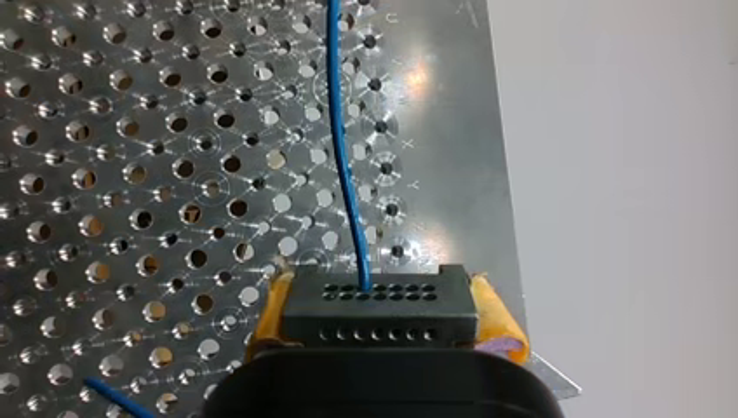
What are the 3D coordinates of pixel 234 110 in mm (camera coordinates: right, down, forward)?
(-61, -50, 234)

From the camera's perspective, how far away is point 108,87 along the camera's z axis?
8.82 inches

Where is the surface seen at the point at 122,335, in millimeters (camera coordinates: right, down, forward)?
(-106, 47, 224)

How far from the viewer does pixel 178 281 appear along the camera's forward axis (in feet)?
0.751

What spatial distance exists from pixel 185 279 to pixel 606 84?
234 millimetres

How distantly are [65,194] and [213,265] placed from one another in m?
0.067

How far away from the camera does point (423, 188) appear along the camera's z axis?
0.826ft

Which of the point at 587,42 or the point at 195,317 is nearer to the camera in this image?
the point at 195,317

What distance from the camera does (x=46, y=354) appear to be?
21.8 centimetres

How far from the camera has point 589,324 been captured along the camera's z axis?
0.285 m

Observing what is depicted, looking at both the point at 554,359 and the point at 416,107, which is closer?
the point at 416,107

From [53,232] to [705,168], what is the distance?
0.329 metres

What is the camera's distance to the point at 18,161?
0.712 ft

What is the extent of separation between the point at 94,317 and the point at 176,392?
47 millimetres

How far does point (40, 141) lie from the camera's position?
219mm

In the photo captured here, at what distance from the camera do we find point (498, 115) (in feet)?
0.851

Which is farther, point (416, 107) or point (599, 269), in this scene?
point (599, 269)
